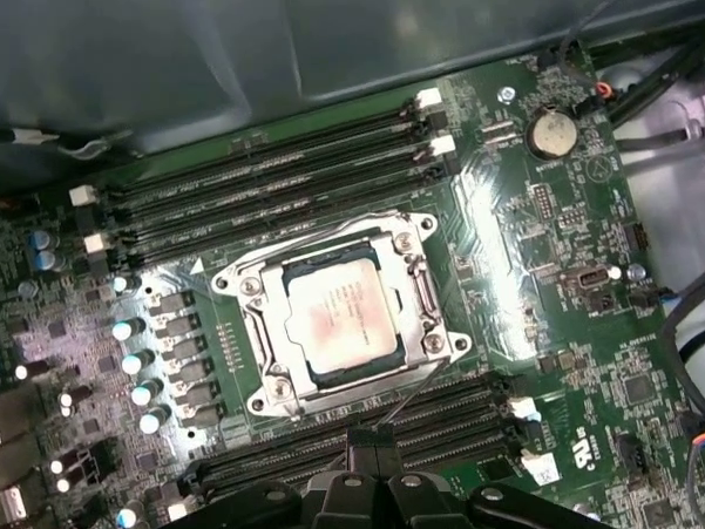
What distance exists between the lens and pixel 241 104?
0.187 metres

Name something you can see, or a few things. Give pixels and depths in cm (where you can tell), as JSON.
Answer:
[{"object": "cpu cover", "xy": [413, 286], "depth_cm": 20.2}, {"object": "thin wire locking lever", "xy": [415, 392]}]

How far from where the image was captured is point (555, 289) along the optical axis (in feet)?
0.698

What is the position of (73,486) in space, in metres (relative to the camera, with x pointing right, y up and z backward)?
(-0.116, -0.092, -0.190)

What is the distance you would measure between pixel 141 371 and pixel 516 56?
220 millimetres

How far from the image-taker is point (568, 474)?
21.2 centimetres

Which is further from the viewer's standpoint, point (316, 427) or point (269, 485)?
point (316, 427)

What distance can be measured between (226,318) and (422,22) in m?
0.140

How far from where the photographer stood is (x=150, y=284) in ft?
0.664

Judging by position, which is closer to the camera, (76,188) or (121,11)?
(121,11)

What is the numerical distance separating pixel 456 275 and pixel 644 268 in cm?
8.8

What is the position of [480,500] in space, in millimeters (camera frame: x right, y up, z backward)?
(29, -54, -105)

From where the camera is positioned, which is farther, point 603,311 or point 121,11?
point 603,311

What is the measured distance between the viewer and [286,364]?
199 millimetres

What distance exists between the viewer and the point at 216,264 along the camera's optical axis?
0.204m

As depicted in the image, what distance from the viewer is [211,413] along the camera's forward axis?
0.643 ft

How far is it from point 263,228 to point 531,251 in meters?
0.121

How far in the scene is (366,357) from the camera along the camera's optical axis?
0.655ft
